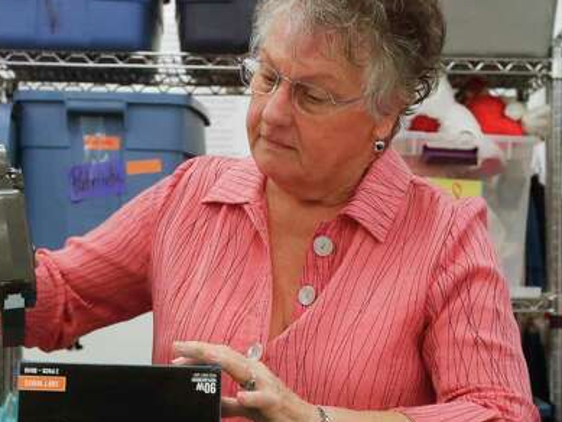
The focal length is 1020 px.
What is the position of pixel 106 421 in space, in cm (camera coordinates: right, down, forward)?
(-17, 21, 100)

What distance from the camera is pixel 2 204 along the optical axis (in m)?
1.10

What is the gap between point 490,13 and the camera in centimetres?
243

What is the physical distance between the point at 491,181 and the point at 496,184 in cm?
1

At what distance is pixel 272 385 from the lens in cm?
112

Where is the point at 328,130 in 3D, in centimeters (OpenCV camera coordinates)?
(6, -11, 139)

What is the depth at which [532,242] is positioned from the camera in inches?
100.0

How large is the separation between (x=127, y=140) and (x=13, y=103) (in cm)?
28

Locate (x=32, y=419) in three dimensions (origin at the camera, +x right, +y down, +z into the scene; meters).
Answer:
(-0.24, 0.20, 0.99)

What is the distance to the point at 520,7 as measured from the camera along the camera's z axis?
2.43 meters

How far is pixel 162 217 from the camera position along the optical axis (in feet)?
5.05

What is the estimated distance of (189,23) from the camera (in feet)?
8.09

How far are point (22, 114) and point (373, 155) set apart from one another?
1.21m

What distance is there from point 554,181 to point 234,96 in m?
1.08

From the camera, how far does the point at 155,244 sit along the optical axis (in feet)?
5.02

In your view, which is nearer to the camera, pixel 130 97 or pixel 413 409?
pixel 413 409

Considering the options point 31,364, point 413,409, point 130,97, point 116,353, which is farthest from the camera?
point 116,353

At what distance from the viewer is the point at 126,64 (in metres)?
2.51

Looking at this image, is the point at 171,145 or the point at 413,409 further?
the point at 171,145

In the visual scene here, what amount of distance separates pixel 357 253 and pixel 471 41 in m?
1.18

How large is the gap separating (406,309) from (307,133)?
27cm

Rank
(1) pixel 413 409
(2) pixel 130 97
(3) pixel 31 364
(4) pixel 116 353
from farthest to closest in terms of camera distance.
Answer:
1. (4) pixel 116 353
2. (2) pixel 130 97
3. (1) pixel 413 409
4. (3) pixel 31 364

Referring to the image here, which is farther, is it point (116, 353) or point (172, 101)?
point (116, 353)
